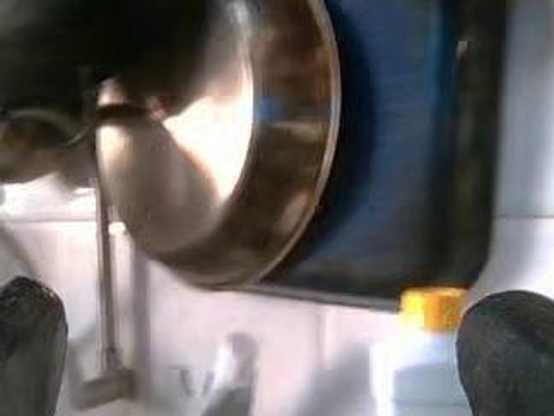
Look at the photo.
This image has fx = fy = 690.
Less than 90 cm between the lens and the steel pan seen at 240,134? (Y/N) Y
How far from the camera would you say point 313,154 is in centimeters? 48.8 cm
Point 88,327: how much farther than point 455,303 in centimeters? 26.0 cm
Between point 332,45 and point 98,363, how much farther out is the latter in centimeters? 18.1 cm
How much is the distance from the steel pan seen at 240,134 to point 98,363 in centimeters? 31.5 cm
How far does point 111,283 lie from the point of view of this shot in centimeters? 66.1 cm
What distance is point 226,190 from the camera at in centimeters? 50.0 cm
